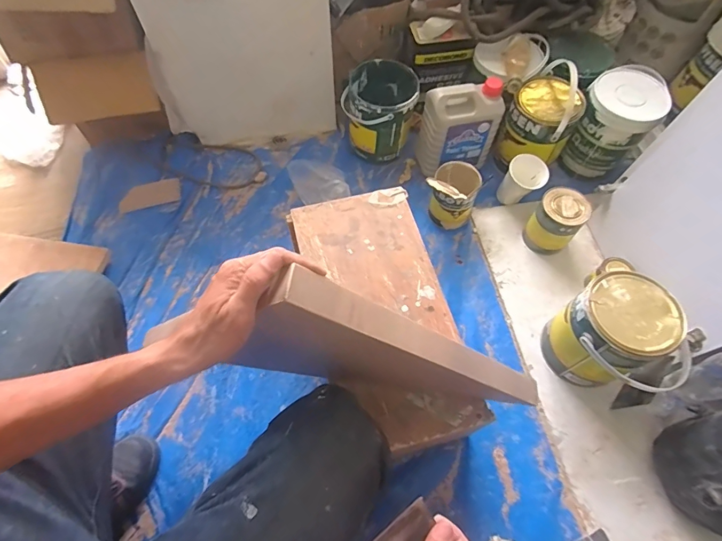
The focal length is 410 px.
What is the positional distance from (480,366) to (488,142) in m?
0.703

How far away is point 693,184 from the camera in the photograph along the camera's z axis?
80.8 cm

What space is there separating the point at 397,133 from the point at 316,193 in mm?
254

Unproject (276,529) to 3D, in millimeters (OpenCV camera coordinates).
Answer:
(-86, 264, 417)

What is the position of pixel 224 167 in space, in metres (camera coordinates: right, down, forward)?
(-0.371, -0.281, 1.115)

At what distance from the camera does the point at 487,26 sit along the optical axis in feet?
3.307

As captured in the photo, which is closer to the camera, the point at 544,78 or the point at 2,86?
the point at 544,78

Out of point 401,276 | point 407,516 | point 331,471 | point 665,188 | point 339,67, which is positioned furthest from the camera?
point 339,67

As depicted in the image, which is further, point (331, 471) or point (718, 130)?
point (718, 130)

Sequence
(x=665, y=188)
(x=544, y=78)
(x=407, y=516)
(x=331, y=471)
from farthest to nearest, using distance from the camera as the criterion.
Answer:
1. (x=544, y=78)
2. (x=665, y=188)
3. (x=331, y=471)
4. (x=407, y=516)

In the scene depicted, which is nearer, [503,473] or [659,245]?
[503,473]

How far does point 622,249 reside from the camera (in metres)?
0.940

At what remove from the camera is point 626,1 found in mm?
1084

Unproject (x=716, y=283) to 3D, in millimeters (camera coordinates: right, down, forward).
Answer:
(662, 23, 763)

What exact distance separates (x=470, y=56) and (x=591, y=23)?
298 millimetres

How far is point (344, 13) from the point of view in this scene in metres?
1.013

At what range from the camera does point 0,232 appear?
0.985m

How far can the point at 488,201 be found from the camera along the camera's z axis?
3.549ft

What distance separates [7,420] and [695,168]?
109.1 cm

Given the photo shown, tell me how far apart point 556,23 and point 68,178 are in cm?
133.3

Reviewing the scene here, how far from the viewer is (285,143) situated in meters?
1.155

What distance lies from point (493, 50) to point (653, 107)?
0.391 metres

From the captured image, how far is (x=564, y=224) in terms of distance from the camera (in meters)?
0.886
